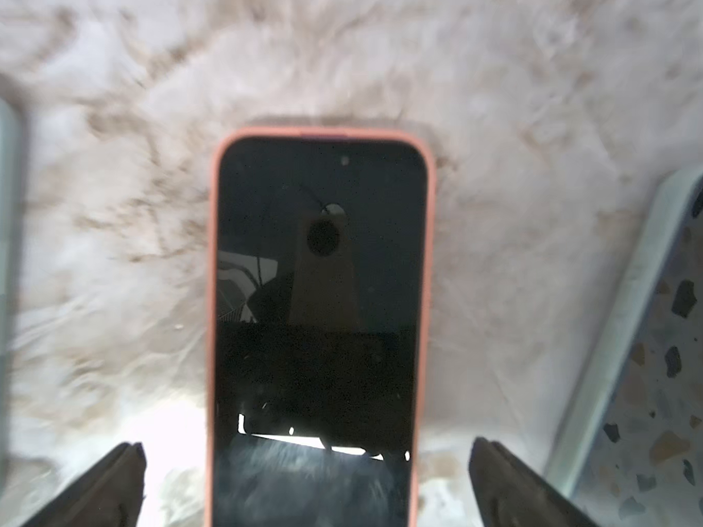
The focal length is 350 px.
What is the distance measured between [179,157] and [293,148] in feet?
0.142

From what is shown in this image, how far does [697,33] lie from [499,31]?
2.67 inches

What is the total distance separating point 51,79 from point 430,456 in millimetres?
188

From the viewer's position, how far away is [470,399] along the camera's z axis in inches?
5.24

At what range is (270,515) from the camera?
11.8cm

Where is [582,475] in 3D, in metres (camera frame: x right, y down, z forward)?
(0.078, 0.067, 0.128)

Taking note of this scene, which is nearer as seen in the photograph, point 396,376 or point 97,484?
point 97,484

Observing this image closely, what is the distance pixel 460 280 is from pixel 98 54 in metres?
0.150

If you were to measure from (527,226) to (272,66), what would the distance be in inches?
4.14

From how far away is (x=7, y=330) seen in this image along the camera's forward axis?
111 millimetres

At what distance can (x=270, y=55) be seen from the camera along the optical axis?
120 millimetres

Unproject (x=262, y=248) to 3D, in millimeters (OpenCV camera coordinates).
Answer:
(-30, -5, 112)

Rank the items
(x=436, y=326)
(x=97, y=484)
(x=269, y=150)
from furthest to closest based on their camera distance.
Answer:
(x=436, y=326), (x=269, y=150), (x=97, y=484)

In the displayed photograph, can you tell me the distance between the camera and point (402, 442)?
121 mm

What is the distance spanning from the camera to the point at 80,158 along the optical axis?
0.114 m

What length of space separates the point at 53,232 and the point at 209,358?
0.239 ft

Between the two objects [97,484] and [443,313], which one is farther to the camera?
[443,313]

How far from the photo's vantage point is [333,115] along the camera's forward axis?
12.3 cm

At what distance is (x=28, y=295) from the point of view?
11.4 cm

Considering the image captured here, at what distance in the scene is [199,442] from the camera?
4.86 inches

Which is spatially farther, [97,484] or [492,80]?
[492,80]

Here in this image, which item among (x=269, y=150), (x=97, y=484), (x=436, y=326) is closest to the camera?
(x=97, y=484)

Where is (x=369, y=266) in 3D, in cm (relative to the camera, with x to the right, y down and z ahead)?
(0.5, 0.1, 11.6)
